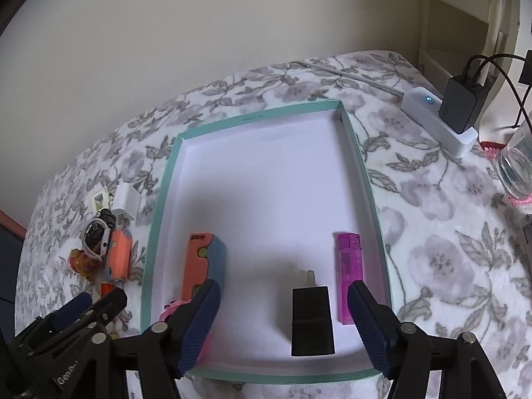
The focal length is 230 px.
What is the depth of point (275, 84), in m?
0.34
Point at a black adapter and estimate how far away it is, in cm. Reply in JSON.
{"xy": [458, 111], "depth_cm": 17.8}
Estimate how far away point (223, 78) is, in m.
0.39
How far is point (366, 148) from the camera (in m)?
0.25
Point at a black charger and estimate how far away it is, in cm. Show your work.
Pixel: (312, 322)
Edge pixels: (292, 313), (330, 312)
Apparent size = √((330 - 292)² + (313 - 312)²) = 38 px
Actual size ≈ 2.6 cm
Depth = focal length · actual size / apparent size = 230 · 2.6 / 38 = 15.7 cm
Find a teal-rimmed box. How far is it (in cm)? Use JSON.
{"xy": [270, 184], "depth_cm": 24.8}
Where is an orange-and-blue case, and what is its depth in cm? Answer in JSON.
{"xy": [204, 265], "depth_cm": 20.1}
